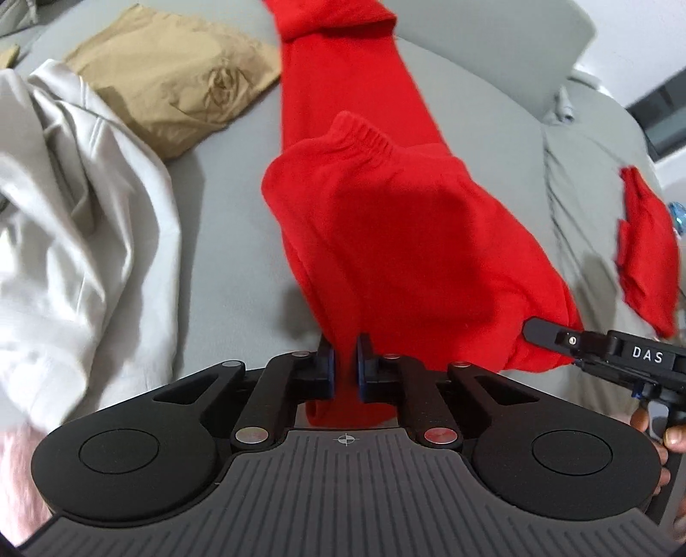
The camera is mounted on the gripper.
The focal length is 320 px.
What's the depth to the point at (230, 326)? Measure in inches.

7 inches

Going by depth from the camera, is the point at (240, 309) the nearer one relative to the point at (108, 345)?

No

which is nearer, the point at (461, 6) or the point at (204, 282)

The point at (204, 282)

